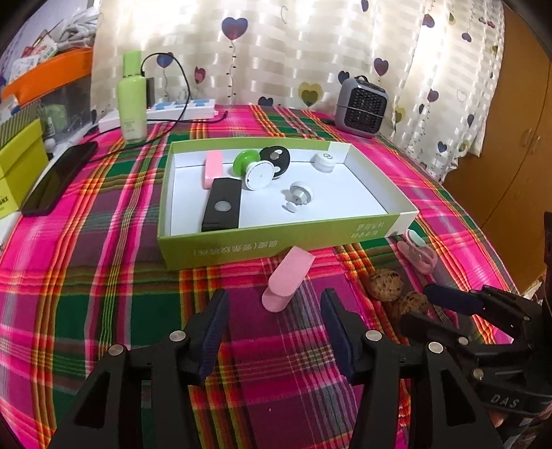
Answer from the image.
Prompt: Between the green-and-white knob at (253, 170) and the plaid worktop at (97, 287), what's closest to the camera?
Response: Closer: the plaid worktop

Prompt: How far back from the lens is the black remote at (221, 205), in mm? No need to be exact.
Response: Around 166 millimeters.

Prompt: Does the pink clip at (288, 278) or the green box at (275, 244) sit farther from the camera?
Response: The green box sits farther back.

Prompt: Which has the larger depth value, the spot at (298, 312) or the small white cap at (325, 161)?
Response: The small white cap at (325, 161), by depth.

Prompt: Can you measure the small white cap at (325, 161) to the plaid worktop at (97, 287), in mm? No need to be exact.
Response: Estimated: 276 millimeters.

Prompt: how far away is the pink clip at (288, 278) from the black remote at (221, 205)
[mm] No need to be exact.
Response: About 77 millimeters.

